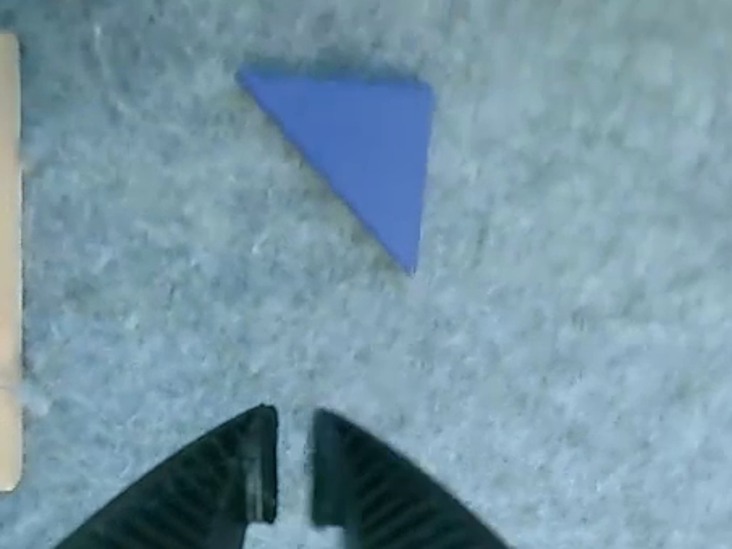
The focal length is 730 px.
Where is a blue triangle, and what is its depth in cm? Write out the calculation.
Location: (362, 131)
Edge pixels: (322, 175), (425, 84)
Span in the image = sqrt((425 - 322)^2 + (175 - 84)^2) = 137 px
Actual span ≈ 3.4 cm
Depth = focal length * actual span / span in the image = 730 * 3.4 / 137 = 18.1 cm
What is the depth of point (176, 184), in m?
0.192
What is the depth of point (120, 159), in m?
0.190
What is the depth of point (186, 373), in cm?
20.6
